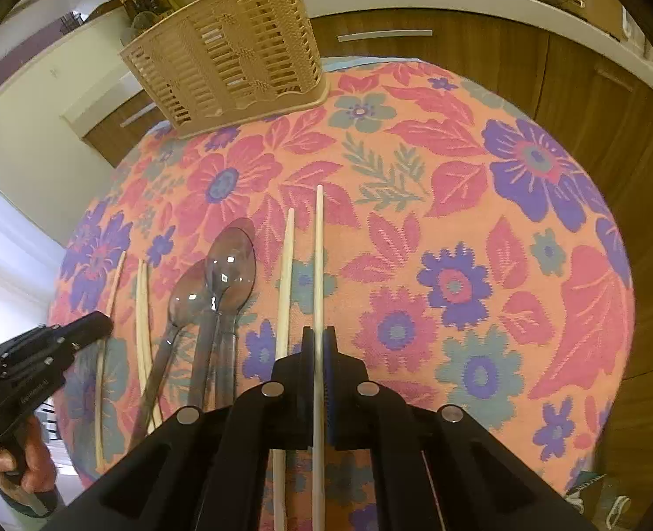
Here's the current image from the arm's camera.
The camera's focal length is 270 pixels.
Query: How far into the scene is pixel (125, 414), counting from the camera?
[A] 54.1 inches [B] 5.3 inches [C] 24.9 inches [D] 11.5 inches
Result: [B] 5.3 inches
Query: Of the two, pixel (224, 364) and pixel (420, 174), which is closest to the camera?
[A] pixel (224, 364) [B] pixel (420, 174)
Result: [A] pixel (224, 364)
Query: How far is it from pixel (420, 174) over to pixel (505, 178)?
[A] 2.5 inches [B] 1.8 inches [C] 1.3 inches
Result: [A] 2.5 inches
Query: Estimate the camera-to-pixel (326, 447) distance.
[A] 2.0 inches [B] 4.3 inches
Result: [B] 4.3 inches
